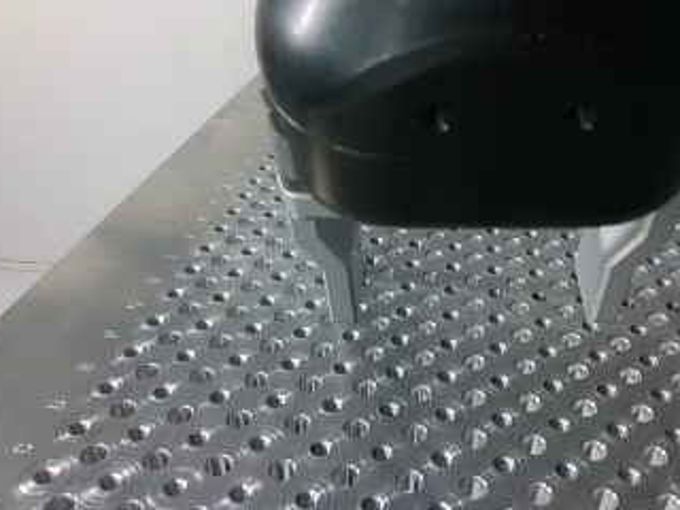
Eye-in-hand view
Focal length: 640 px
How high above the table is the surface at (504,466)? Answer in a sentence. Its height is 0 mm.
